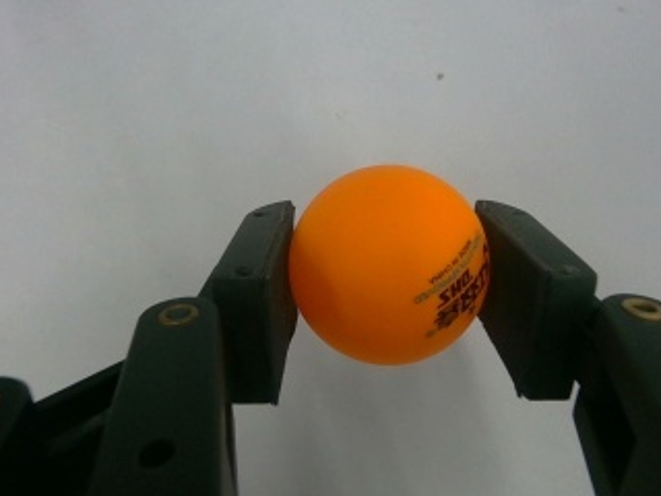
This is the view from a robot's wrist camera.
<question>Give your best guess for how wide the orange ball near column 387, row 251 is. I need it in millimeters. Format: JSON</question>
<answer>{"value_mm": 41}</answer>
